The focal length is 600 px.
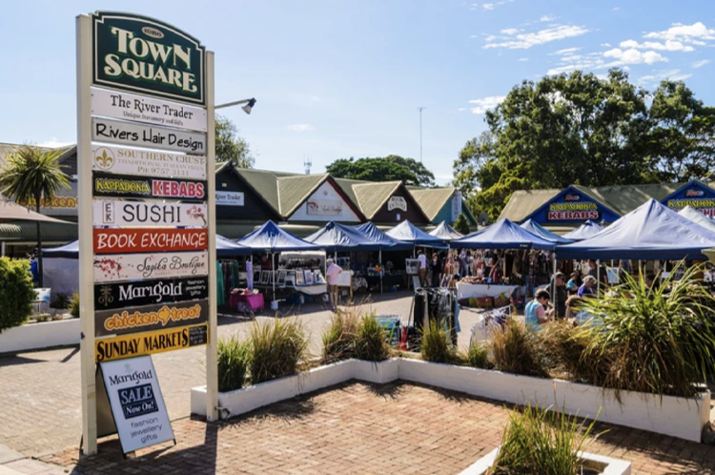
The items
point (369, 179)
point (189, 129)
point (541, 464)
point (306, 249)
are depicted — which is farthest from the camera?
point (369, 179)

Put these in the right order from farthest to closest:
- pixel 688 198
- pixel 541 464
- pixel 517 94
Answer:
pixel 517 94 > pixel 688 198 > pixel 541 464

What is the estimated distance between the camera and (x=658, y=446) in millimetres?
6527

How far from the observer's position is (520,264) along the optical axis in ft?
80.6

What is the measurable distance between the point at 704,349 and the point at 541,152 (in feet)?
115

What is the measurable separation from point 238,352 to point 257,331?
0.46 meters

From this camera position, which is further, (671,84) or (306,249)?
(671,84)

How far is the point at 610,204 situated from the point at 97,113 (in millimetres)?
32923

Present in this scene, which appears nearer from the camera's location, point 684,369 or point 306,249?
point 684,369

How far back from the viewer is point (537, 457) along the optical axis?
463 cm

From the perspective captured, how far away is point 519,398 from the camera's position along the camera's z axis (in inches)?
314

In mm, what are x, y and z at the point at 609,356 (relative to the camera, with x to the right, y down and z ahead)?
(3045, 1433, 7289)

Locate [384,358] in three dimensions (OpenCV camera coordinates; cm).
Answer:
(43, 189, 948)

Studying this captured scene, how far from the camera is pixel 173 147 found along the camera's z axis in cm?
732

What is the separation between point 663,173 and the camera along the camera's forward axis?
148ft

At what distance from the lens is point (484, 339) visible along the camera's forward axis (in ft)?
31.1

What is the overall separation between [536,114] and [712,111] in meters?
13.5

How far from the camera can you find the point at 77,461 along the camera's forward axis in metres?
6.06

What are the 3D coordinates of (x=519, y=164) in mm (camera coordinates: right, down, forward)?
(13211, -5963, 49344)

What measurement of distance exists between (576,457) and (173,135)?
557 cm

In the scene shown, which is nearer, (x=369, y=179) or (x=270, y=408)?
(x=270, y=408)

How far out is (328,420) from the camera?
24.5ft

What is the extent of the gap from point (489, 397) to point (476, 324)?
1.70 meters
